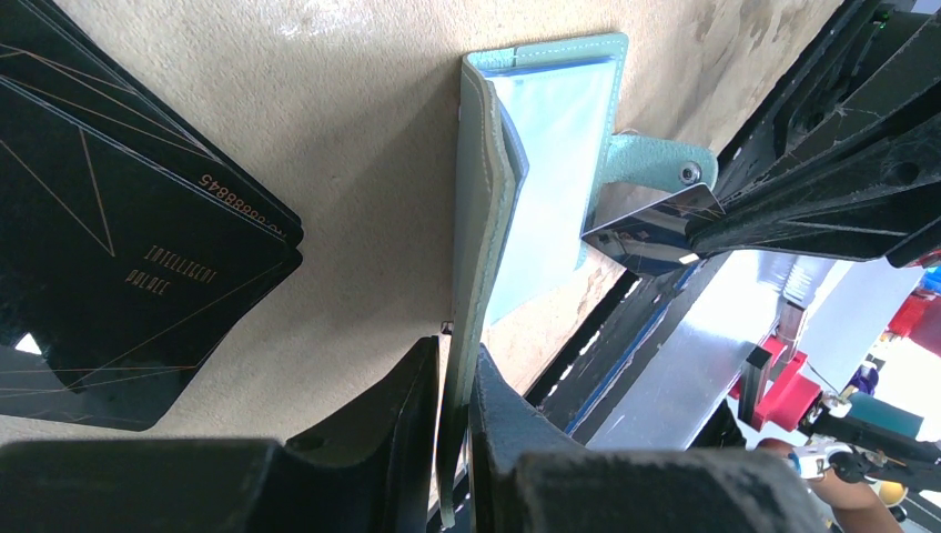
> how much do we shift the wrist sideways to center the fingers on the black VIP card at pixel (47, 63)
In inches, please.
Probably 2.4 inches left.
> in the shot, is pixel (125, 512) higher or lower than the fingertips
Pixel (125, 512) is lower in the shot.
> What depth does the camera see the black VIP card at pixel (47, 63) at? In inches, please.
Maybe 3.0 inches.
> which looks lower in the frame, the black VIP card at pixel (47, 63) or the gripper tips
In the frame, the gripper tips appear lower than the black VIP card at pixel (47, 63).
